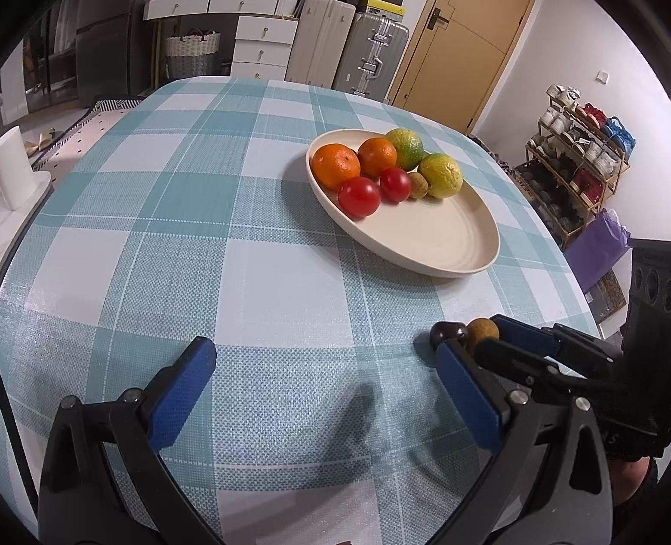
As far as I can tell, the small brown round fruit located at column 484, row 332 is 14.2 centimeters from the camera.
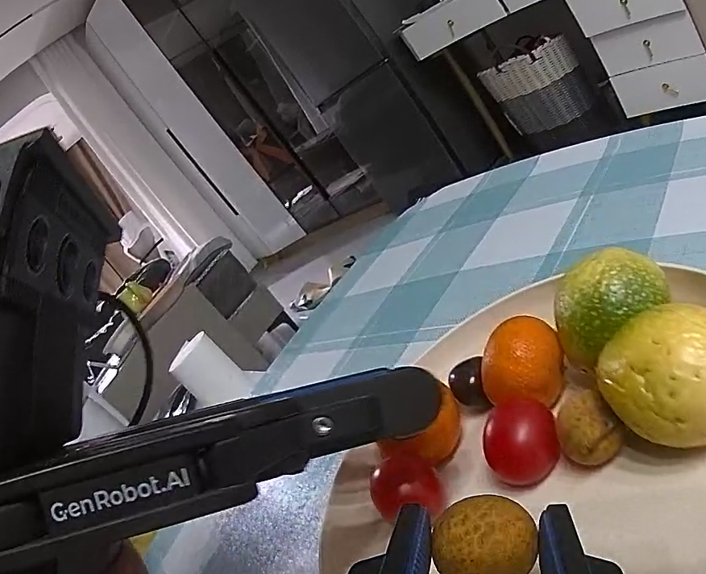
As far as I can tell, the small rough tan-yellow fruit located at column 483, row 544 is 9.9 centimeters from the camera.
